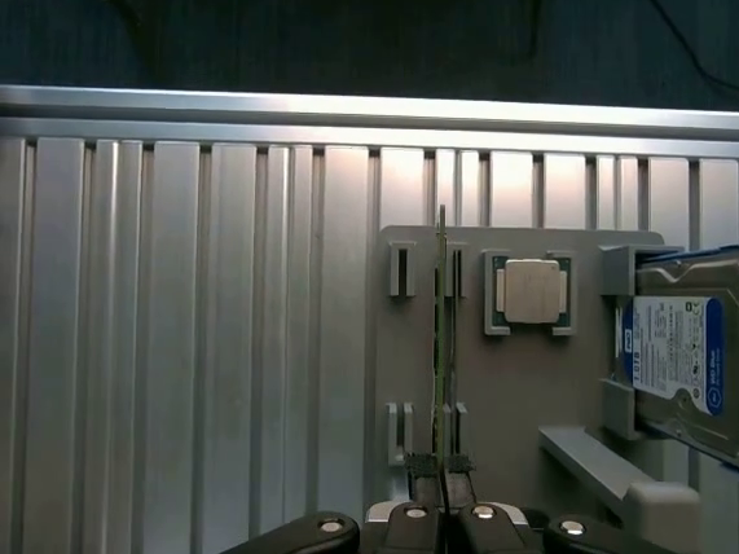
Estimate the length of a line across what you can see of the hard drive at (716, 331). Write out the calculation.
Real size ≈ 10.3 cm
Edge pixels: (715, 251), (718, 459)
Size in pixels = √((718 - 715)² + (459 - 251)²) = 208 px
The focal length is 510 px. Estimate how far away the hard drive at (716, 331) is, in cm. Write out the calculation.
Depth = focal length × real size / size in pixels = 510 × 10.3 / 208 = 25.3 cm
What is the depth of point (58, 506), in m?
0.344
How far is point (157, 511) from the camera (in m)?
0.348
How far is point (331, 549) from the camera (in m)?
0.093
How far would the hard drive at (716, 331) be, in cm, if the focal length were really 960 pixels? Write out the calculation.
Depth = focal length × real size / size in pixels = 960 × 10.3 / 208 = 47.5 cm
